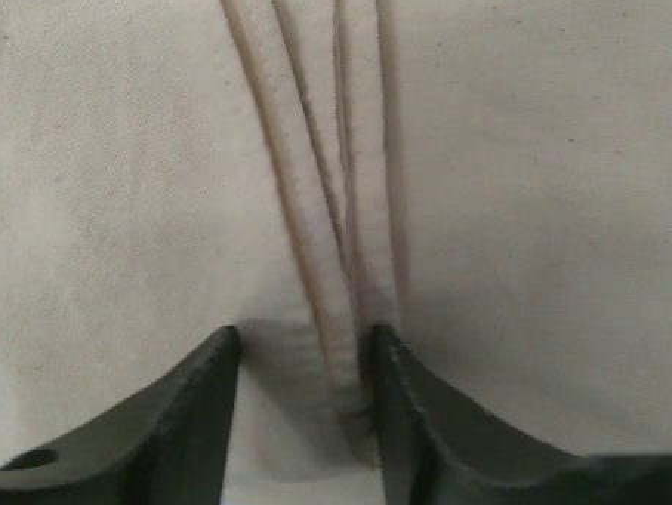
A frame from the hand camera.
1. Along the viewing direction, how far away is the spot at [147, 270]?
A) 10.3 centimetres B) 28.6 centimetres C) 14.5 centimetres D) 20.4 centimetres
C) 14.5 centimetres
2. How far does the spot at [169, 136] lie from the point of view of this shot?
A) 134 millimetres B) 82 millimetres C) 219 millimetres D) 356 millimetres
A) 134 millimetres
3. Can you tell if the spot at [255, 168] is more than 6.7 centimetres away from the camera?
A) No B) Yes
B) Yes
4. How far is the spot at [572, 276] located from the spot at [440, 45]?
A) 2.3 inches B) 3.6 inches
A) 2.3 inches
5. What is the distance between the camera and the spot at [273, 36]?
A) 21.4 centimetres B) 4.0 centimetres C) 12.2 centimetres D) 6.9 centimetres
C) 12.2 centimetres
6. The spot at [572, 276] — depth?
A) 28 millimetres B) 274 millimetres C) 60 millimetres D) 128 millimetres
D) 128 millimetres
